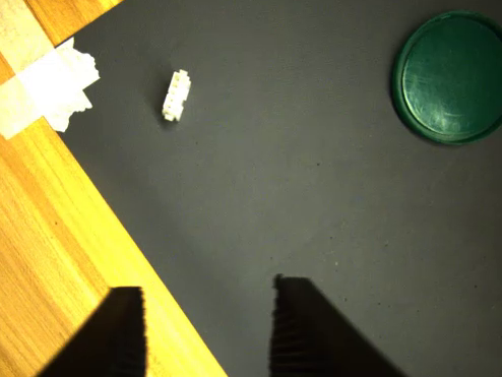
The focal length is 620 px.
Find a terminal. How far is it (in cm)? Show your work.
Position in the image: (176, 95)
Edge pixels: (168, 121), (185, 71)
Size in pixels = √((185 - 168)² + (121 - 71)²) = 53 px
Actual size ≈ 3.1 cm
Distance = focal length · actual size / size in pixels = 620 · 3.1 / 53 = 36.3 cm
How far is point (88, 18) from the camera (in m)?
0.370
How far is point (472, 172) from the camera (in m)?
0.403
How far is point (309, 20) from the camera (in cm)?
38.4
